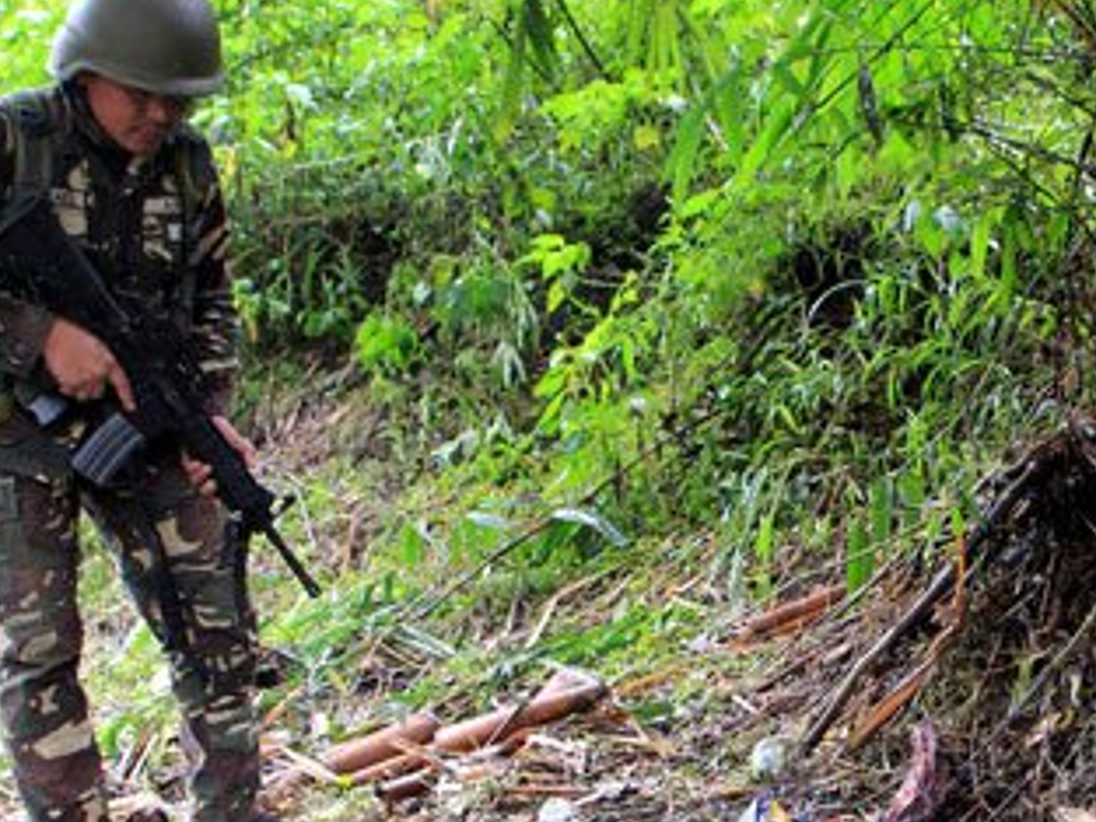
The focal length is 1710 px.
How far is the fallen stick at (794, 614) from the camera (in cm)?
415.6
